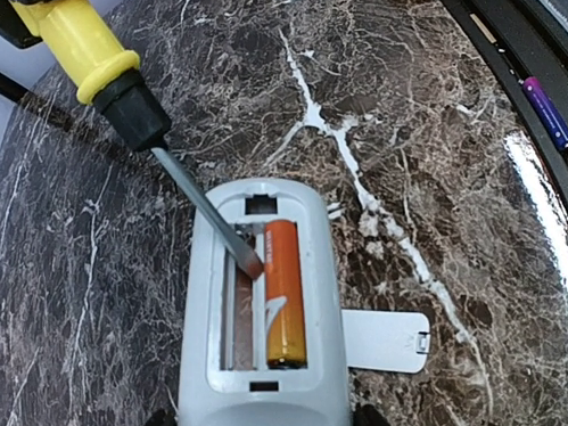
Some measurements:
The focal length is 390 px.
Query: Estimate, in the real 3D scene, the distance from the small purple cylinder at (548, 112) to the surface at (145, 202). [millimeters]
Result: 283 mm
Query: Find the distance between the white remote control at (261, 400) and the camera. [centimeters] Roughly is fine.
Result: 8 cm
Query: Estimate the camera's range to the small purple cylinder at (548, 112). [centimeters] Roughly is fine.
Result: 16 cm
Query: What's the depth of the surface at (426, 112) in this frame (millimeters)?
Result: 205 mm
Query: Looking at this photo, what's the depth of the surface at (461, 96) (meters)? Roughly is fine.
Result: 0.20 m
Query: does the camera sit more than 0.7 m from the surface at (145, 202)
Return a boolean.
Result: false
